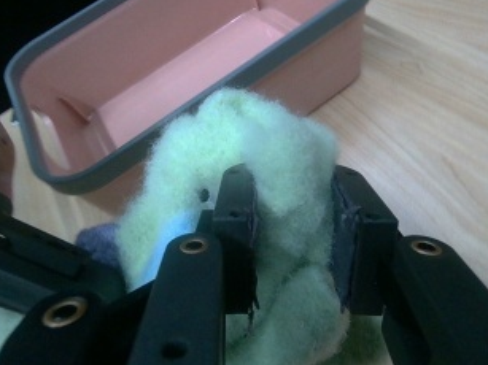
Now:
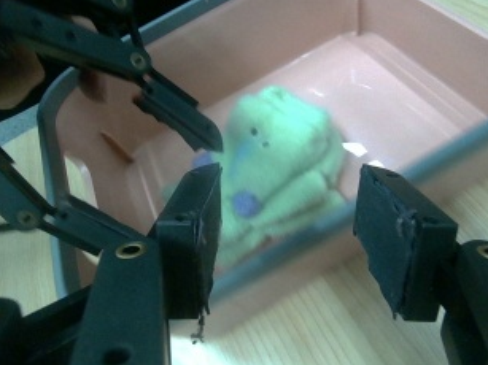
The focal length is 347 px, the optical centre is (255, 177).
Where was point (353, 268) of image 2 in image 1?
hidden
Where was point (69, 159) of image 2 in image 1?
[36, 113]
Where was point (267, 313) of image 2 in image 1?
hidden
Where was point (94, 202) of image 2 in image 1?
[58, 139]
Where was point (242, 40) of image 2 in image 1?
[165, 19]
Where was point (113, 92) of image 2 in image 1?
[65, 65]
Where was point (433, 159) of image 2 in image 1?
[269, 52]
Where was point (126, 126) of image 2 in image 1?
[80, 94]
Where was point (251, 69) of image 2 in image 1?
[177, 43]
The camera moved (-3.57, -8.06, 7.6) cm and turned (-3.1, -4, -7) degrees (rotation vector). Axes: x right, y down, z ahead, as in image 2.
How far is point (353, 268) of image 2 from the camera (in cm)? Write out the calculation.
Same point in image 1: hidden, so can't triangulate
Estimated depth ≈ 20.6 cm
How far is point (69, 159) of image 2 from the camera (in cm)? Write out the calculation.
Same point in image 1: (36, 113)
Lens distortion: small
With the camera's turn undone = (36, 113) rotated by (3.1, 4, 7) degrees = (76, 72)
Disparity in y = 72 - 159 = -87 px
Pixels from centre = 72 - 177 = -105 px
Depth = (focal length × move down - pixels from centre × move ahead) / disparity = (347 × (-8.06) - (-105) × 7.6) / (-87) = (-2796.82 - (-798)) / (-87) = -1998.82 / (-87) = 23.0 cm
